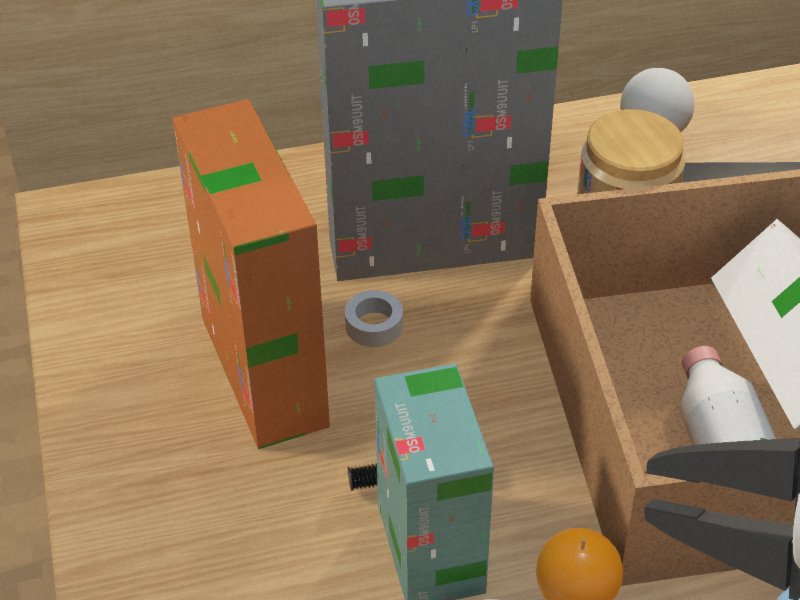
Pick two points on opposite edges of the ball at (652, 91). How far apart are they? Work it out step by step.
Real span ~ 6.7 cm
Endpoints: (628, 83), (693, 107)
Span in pixels = sqrt((693 - 628)**2 + (107 - 83)**2) = 69 px
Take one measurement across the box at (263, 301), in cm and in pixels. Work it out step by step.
Real span ~ 27.2 cm
Endpoints: (234, 102), (284, 440)
Span in pixels = sqrt((284 - 234)**2 + (440 - 102)**2) = 342 px
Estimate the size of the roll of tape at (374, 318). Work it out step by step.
Real span ~ 4.9 cm
Endpoints: (345, 318), (402, 318)
Span in pixels = 402 - 345 = 57 px
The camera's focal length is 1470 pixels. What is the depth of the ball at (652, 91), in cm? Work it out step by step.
Distance from the camera = focal length * real span / span in pixels = 1470 * 6.7 / 69 = 142.7 cm
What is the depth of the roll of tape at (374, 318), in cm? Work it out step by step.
Distance from the camera = focal length * real span / span in pixels = 1470 * 4.9 / 57 = 126.4 cm
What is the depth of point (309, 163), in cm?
142.9
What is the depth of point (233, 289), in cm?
107.2
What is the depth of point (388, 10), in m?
1.117
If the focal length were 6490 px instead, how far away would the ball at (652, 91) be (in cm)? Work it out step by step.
Distance from the camera = focal length * real span / span in pixels = 6490 * 6.7 / 69 = 630.2 cm
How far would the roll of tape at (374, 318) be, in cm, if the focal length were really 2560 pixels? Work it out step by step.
Distance from the camera = focal length * real span / span in pixels = 2560 * 4.9 / 57 = 220.1 cm
